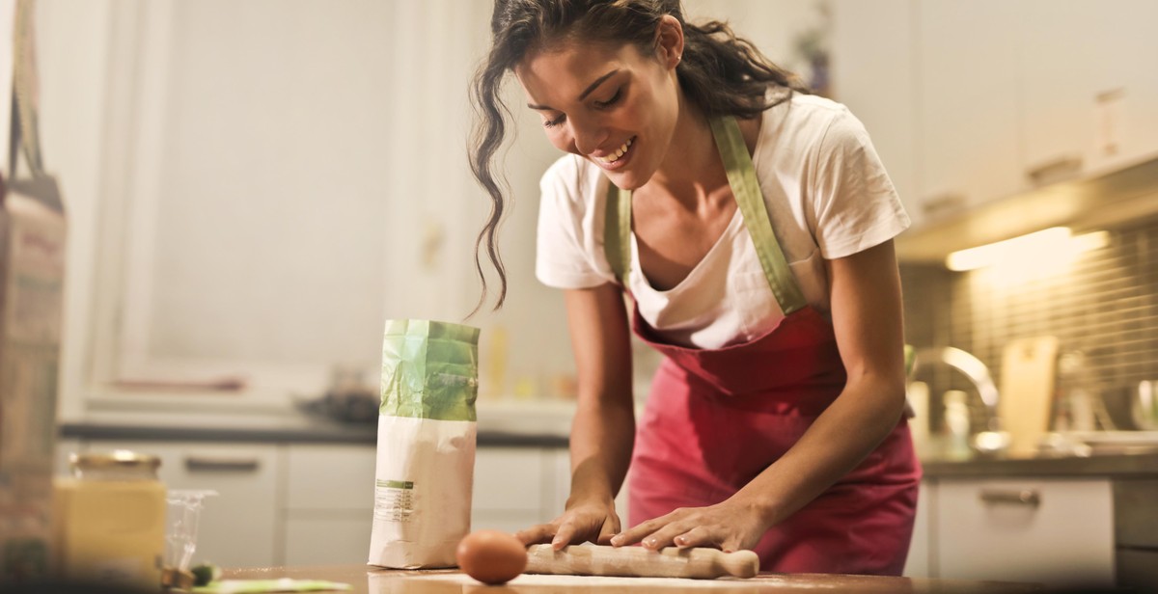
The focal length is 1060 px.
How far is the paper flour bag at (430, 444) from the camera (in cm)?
98.2
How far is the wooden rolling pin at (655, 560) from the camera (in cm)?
93.2
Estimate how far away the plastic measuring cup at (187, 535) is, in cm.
86.0
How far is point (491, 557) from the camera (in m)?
0.854
